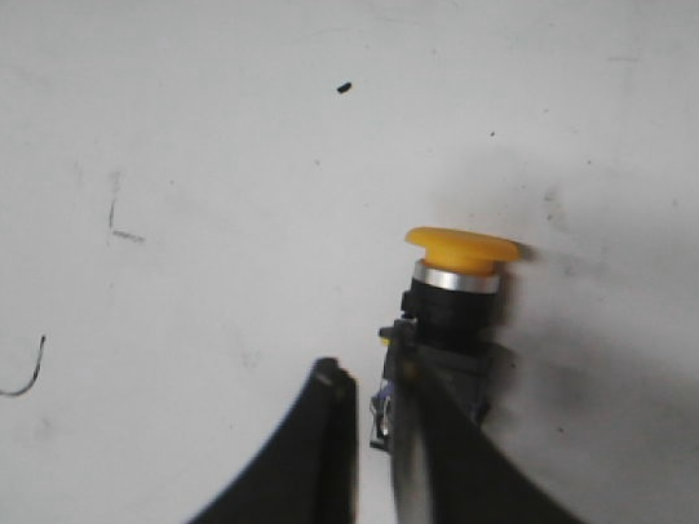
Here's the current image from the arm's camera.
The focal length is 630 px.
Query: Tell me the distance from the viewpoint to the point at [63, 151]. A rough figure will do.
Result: Looks like 28 cm.
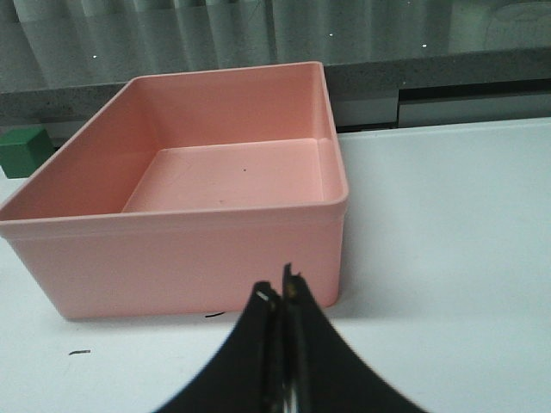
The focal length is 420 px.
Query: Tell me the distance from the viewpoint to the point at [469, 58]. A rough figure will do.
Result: Looks like 52 cm.
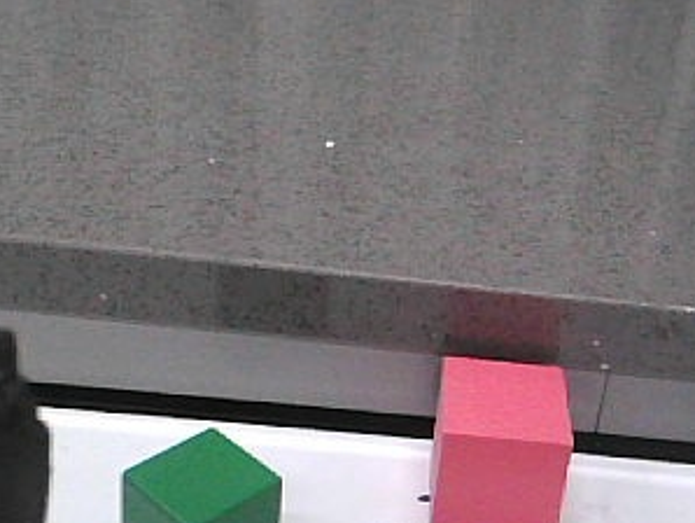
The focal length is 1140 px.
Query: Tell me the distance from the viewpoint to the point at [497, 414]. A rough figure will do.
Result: Looks like 52 cm.
